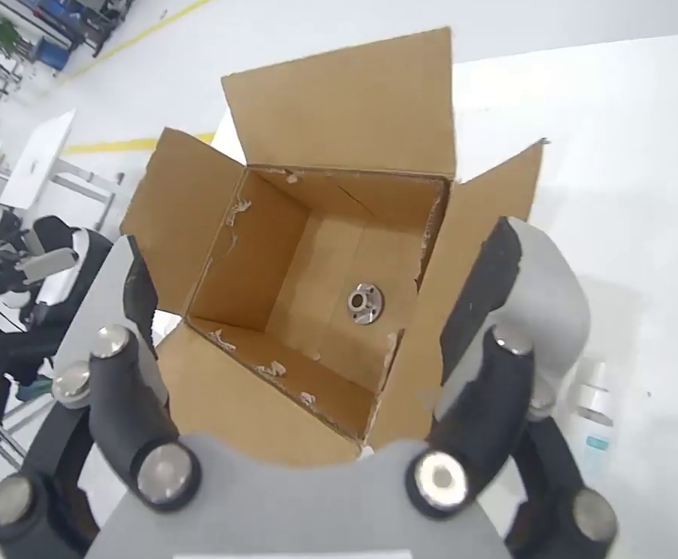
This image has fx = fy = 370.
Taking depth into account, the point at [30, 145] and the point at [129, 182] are sixty-three centimetres apart.
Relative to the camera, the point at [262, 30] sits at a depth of two hundred four centimetres.
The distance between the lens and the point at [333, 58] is twenty-eight centimetres.
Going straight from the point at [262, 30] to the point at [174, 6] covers one hundred ninety-five centimetres.
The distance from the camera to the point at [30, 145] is two hundred four centimetres.
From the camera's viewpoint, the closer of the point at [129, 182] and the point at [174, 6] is the point at [129, 182].
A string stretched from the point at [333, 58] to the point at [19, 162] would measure two hundred eighty-one centimetres.
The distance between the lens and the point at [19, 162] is two hundred eight centimetres.
